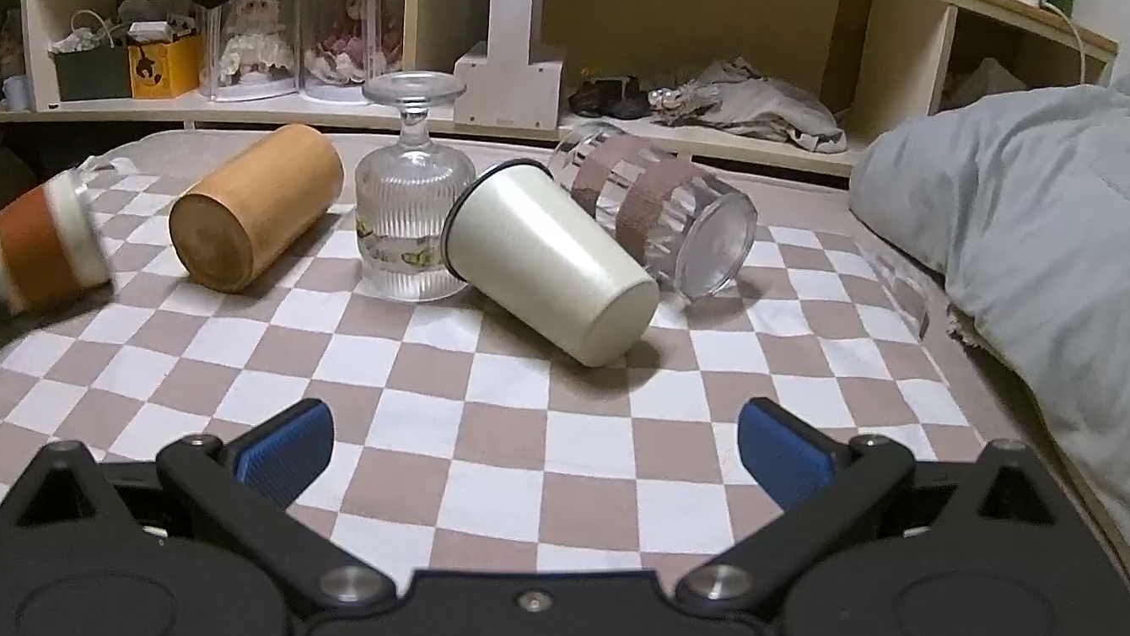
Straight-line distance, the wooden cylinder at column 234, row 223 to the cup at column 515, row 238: 0.162 metres.
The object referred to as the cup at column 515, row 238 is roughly 0.120 metres long.
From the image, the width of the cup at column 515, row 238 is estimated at 0.065 metres.
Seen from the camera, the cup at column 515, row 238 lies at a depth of 0.321 metres.
